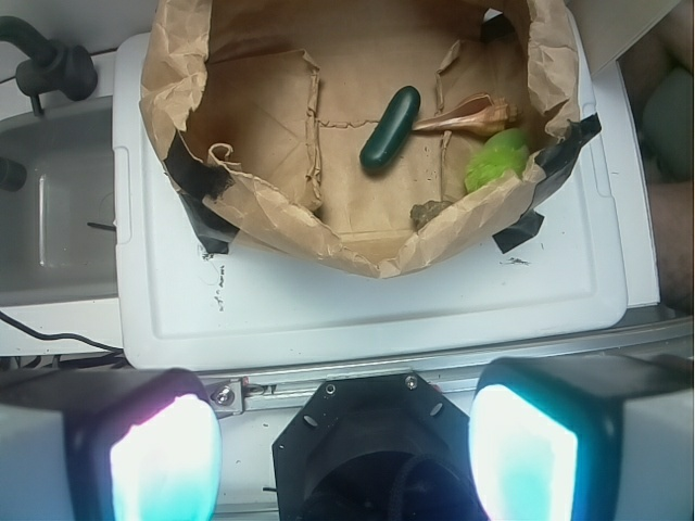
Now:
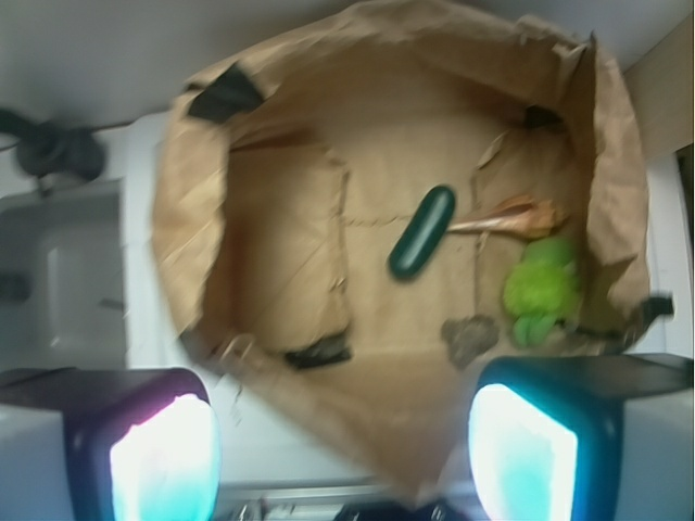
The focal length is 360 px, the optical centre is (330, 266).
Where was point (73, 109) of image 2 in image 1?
[72, 29]
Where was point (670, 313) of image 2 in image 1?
[599, 130]
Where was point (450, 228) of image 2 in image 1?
[415, 127]
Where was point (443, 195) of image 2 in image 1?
[408, 95]
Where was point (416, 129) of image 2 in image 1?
[384, 44]
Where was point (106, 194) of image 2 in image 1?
[100, 109]
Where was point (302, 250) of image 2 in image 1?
[281, 148]
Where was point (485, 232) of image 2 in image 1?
[448, 131]
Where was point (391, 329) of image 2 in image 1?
[364, 219]
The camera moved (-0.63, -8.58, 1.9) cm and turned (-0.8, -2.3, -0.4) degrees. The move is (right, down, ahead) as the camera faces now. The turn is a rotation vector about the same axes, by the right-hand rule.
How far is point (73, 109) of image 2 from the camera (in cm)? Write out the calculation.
Match in image 1: (72, 29)
Lens distortion: too large to triangulate
Estimated depth ≈ 26.7 cm
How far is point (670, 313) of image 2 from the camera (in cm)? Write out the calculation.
Match in image 1: (599, 130)
Lens distortion: too large to triangulate
Estimated depth ≈ 13.5 cm
